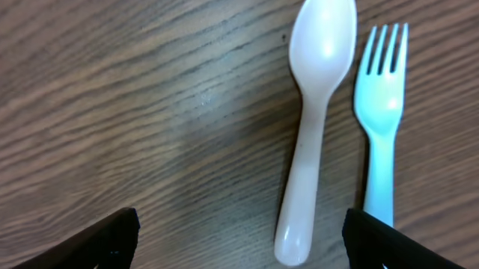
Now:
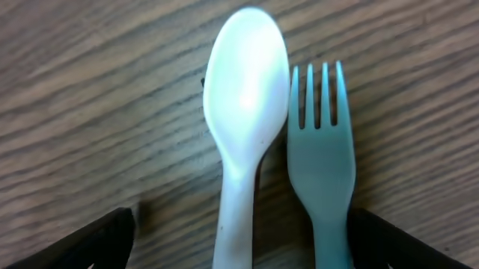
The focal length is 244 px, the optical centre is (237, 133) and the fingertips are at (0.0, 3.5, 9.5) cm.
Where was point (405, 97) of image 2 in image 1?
[435, 50]
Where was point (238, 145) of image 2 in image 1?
[317, 84]
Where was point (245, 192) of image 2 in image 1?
[320, 119]
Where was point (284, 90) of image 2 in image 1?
[353, 43]
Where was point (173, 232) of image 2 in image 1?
[256, 152]
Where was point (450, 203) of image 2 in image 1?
[457, 128]
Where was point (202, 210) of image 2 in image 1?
[278, 136]
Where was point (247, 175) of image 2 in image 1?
[322, 107]
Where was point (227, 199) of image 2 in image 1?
[306, 125]
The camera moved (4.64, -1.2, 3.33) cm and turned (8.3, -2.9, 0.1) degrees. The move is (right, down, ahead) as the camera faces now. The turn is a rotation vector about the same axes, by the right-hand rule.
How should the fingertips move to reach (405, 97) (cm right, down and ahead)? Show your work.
In image 1: (435, 50)
Lens distortion: small
Without the rotation = (435, 50) rotated by (-8.3, 2.9, -0.1) degrees = (448, 85)
Parallax in x = 448 - 405 = 43 px
Pixels from centre = 448 - 237 = 211 px
Depth = (focal length * move right - pixels from centre * move ahead) / parallax = (244 * 4.64 - 211 * 3.33) / 43 = (1132.16 - 702.63) / 43 = 429.53 / 43 = 10.0 cm
Right of the camera = (x - centre x) * depth / focal length = (405 - 237) * 10.0 / 244 = 6.9 cm
Down from the camera = (y - centre y) * depth / focal length = (97 - 133) * 10.0 / 244 = -1.5 cm
From the fingertips = (right, down, depth) - fingertips = (6.9, -1.5, 10.0) - (0.0, 3.5, 9.5) = (6.9, -5.0, 0.5) cm
Is that point where the fingertips would close? no
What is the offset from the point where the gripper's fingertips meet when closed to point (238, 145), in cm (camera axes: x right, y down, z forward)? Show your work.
In image 1: (317, 84)
Lens distortion: small
Without the rotation = (317, 84) rotated by (-8.3, 2.9, -0.1) degrees = (329, 119)
Parallax in x = 329 - 238 = 91 px
Pixels from centre = 329 - 237 = 92 px
Depth = (focal length * move right - pixels from centre * move ahead) / parallax = (244 * 4.64 - 92 * 3.33) / 91 = (1132.16 - 306.36) / 91 = 825.8 / 91 = 9.1 cm
Right of the camera = (x - centre x) * depth / focal length = (238 - 237) * 9.1 / 244 = 0.0 cm
Down from the camera = (y - centre y) * depth / focal length = (145 - 133) * 9.1 / 244 = 0.4 cm
From the fingertips = (right, down, depth) - fingertips = (0.0, 0.4, 9.1) - (0.0, 3.5, 9.5) = (0.0, -3.1, -0.4) cm
Is that point where the fingertips would close? no
